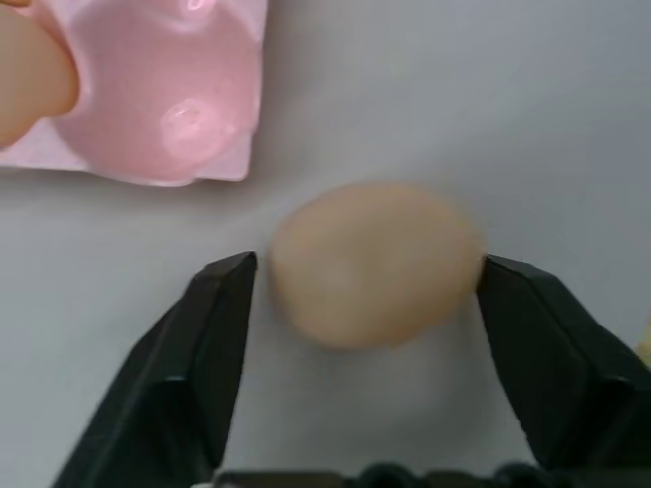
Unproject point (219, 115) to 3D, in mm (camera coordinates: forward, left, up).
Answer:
(106, 28, 35)

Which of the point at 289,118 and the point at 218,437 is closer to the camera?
the point at 218,437

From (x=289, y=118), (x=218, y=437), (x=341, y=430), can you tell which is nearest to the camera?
(x=218, y=437)

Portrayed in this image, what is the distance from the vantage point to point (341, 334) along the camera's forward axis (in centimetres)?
8.6

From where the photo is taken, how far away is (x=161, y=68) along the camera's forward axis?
0.11 m

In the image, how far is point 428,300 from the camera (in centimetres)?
8.5

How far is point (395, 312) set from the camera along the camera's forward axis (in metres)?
0.08

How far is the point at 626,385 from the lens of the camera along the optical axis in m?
0.06

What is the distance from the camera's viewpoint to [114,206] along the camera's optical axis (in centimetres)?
11.0

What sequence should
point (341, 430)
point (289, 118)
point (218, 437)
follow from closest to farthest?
point (218, 437) → point (341, 430) → point (289, 118)

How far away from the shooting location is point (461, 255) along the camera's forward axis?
0.09 metres

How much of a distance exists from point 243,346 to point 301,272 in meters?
0.02

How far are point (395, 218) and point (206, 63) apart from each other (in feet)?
0.22

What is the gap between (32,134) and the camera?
3.42 inches

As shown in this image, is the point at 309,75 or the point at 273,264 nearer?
the point at 273,264

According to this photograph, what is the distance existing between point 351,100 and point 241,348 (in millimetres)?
80

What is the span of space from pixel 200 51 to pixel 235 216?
0.04 metres

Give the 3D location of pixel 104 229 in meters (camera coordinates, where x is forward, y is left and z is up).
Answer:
(0.107, 0.059, 0.005)

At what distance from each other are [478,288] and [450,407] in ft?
0.09

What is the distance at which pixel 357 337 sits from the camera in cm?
8.6

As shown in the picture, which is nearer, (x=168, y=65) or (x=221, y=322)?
(x=221, y=322)

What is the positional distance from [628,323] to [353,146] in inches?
3.40

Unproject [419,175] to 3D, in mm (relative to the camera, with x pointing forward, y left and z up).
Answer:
(113, -27, 20)
